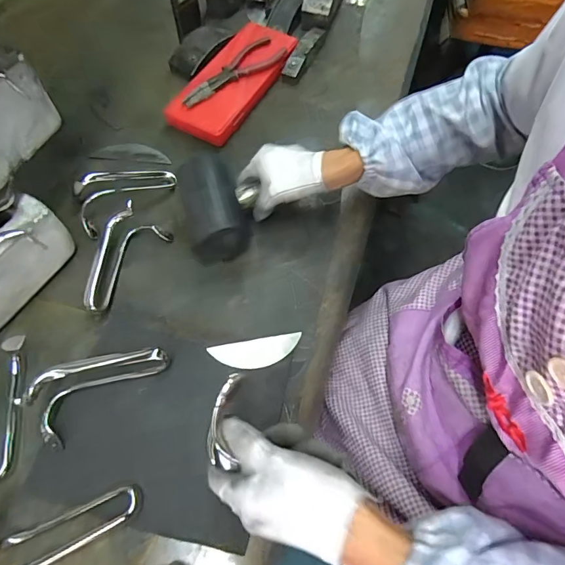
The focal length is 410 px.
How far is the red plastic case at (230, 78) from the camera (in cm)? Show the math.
Opposite edges: (279, 30), (187, 134)
True span ~ 21.6 cm
Apparent span = sqrt((279 - 187)**2 + (134 - 30)**2) = 139 px
Distance = focal length * true span / apparent span = 410 * 21.6 / 139 = 63.7 cm
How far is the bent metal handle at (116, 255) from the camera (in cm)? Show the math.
Opposite edges: (161, 228), (84, 308)
True span ~ 12.7 cm
Apparent span = sqrt((161 - 84)**2 + (308 - 228)**2) = 111 px
Distance = focal length * true span / apparent span = 410 * 12.7 / 111 = 46.9 cm
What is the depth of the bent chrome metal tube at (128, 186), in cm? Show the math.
Opposite edges: (83, 230), (173, 172)
True span ~ 13.3 cm
Apparent span = sqrt((173 - 83)**2 + (230 - 172)**2) = 107 px
Distance = focal length * true span / apparent span = 410 * 13.3 / 107 = 51.0 cm
